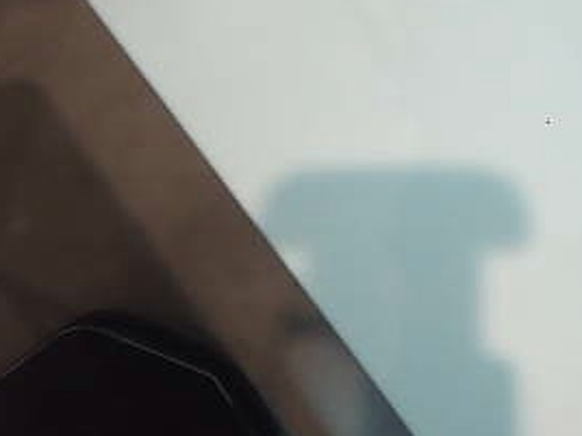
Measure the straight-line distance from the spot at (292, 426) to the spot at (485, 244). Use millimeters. 775 mm.
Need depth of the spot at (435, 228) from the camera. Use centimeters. 34.5 cm.
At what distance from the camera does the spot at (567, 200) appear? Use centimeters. 33.9 cm.
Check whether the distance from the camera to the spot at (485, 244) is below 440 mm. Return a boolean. True
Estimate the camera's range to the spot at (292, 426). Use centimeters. 108.4 cm.
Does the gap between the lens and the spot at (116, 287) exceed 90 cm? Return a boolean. True
